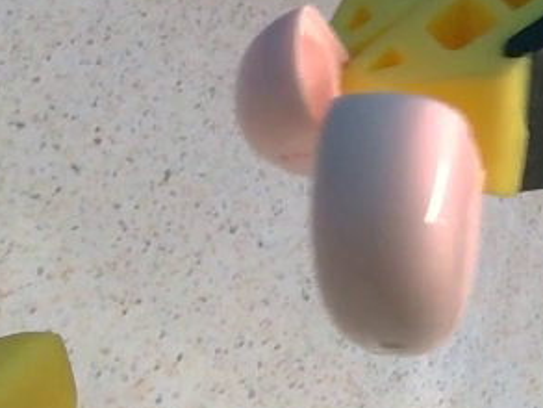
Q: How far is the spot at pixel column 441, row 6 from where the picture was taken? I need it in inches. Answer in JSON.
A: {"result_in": 4.8}
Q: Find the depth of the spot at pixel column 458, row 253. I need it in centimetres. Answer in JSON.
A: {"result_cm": 9.6}
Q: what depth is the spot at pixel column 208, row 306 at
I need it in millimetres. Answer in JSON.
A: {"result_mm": 362}
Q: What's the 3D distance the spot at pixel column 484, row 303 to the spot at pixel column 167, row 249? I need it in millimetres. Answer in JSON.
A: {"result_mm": 219}
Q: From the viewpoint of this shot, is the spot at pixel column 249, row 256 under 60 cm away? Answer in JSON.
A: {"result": true}
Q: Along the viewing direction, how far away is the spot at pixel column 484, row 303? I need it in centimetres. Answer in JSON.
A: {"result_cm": 46.7}
